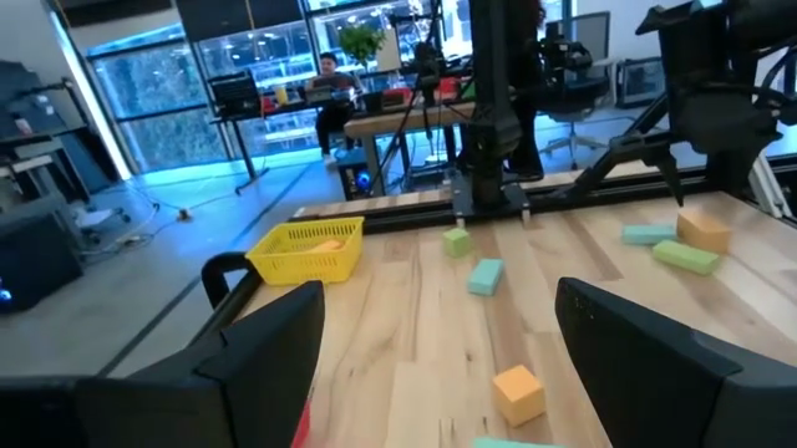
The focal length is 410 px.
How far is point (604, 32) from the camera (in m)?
3.50
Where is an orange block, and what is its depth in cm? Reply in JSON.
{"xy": [518, 396], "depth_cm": 31.2}
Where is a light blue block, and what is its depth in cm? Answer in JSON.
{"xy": [486, 275], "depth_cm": 50.4}
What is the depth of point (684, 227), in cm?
51.7
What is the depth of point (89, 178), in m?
4.06
